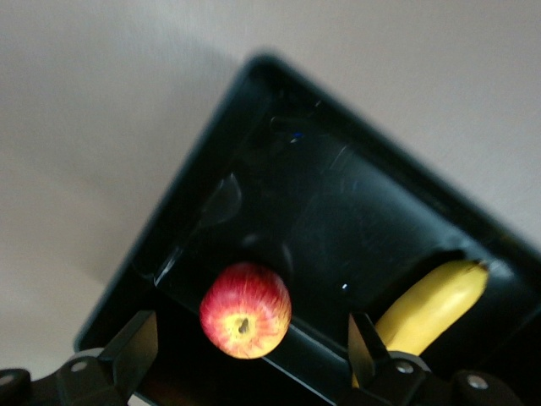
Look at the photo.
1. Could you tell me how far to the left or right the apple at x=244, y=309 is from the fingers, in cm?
left by 1.1cm
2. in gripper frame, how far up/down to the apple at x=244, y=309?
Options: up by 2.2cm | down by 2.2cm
down by 2.2cm
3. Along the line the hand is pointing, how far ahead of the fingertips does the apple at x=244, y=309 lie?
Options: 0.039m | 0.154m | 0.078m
0.078m
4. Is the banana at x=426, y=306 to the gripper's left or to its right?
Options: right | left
right
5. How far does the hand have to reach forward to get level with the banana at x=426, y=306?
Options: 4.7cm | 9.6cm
9.6cm
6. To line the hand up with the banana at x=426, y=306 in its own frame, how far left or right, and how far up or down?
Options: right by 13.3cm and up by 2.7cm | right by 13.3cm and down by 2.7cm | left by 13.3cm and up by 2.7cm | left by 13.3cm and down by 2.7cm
right by 13.3cm and down by 2.7cm
